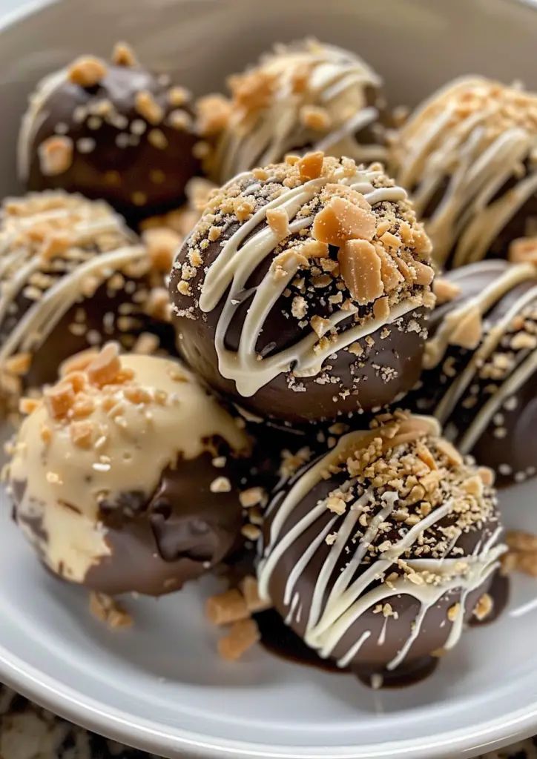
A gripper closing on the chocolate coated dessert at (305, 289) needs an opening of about 39 mm.
